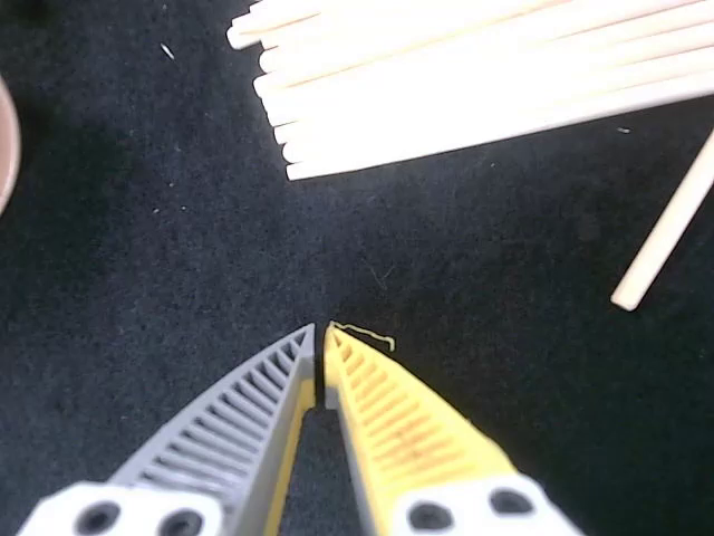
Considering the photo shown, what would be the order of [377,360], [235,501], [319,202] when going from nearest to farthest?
[235,501] < [377,360] < [319,202]

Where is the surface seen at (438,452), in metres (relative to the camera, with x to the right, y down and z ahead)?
(0.016, 0.033, 0.088)

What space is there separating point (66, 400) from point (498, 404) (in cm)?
11.7

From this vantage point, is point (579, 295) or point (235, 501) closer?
point (235, 501)

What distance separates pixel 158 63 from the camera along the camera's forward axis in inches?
5.70

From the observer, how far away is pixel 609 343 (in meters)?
0.124

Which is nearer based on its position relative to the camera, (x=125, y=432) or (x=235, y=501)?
(x=235, y=501)

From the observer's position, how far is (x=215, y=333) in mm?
137

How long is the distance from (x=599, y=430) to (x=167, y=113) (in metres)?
0.140

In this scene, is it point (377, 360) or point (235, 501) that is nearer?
point (235, 501)

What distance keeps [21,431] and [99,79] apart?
102 mm

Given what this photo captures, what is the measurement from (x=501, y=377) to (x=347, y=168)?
6.6 cm

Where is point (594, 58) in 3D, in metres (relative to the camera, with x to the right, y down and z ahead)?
(0.061, -0.050, 0.125)

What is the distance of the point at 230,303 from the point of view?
137 mm

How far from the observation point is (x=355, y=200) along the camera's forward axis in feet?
0.442

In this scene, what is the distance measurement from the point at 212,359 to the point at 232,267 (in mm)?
25

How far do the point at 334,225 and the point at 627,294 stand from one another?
74mm

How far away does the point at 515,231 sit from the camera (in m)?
0.129

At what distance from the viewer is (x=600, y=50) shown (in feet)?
0.409

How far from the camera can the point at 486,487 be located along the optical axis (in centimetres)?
7.6

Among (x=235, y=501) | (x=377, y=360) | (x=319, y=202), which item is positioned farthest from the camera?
(x=319, y=202)

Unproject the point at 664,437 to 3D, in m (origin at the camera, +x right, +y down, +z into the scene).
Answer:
(0.076, 0.042, 0.121)

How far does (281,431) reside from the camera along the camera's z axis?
3.89 inches
